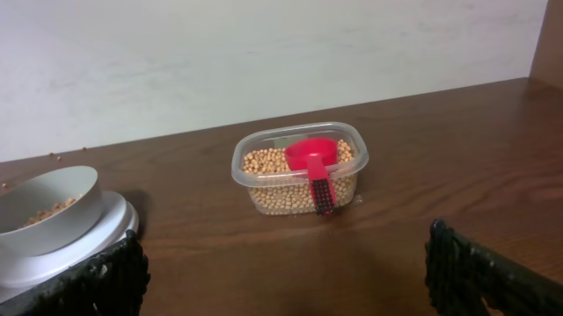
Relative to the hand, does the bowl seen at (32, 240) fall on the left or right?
left
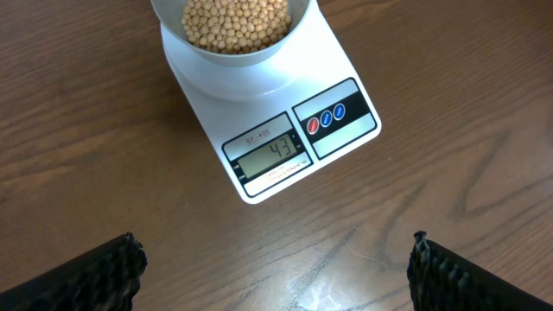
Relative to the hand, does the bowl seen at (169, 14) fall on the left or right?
left
